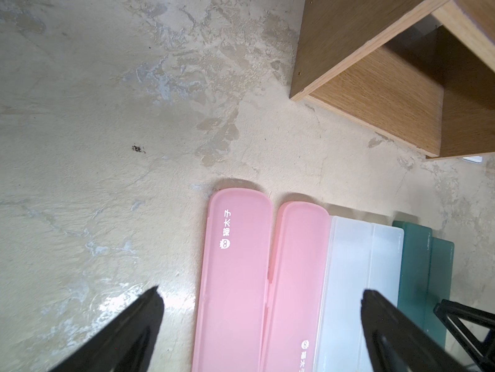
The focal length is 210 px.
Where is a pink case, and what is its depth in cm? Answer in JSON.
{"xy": [230, 318], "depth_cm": 22.3}
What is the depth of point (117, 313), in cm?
19.8
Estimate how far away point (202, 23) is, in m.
0.24
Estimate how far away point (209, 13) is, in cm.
24.3
